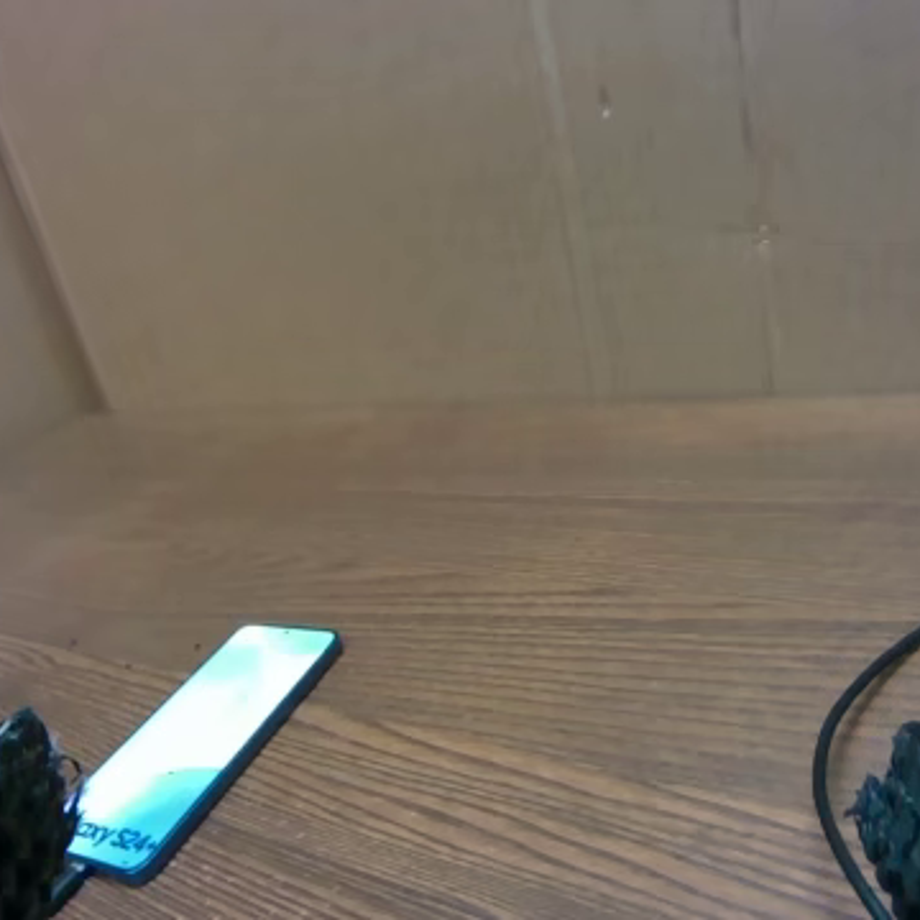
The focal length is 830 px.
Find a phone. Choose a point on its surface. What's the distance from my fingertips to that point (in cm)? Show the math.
Where the fingertips would meet: at (483, 760), depth ≈ 9.5 cm
Phone: at (167, 775), depth ≈ 38.7 cm
Forward = object depth - fingertip depth = 38.7 - 9.5 = 29.2 cm
Right of the fingertips ≈ -14.9 cm
Down from the fingertips ≈ 11.5 cm
Distance = √(forward² + right² + down²) = √(29.2² + (-14.9)² + 11.5²) = 34.7 cm
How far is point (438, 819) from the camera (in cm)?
33.7
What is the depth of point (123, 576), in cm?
61.3
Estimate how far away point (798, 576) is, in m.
0.422
